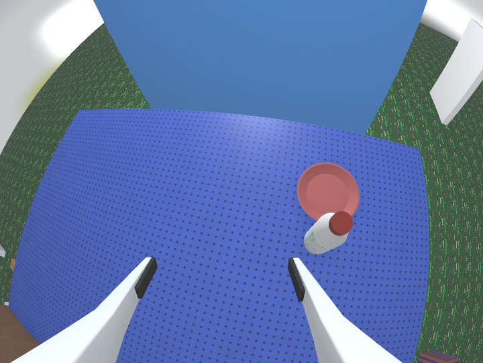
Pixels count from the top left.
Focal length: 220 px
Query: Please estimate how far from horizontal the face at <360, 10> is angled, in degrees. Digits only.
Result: 90
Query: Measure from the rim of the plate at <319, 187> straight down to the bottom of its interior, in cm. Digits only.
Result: 1.0
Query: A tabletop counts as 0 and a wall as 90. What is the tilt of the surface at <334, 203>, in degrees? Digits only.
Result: 0
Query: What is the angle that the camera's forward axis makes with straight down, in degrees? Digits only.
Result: 25
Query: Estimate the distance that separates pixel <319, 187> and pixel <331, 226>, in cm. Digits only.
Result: 17.6
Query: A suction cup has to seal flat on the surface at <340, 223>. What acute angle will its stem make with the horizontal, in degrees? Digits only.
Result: 90
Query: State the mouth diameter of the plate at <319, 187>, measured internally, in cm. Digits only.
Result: 12.4
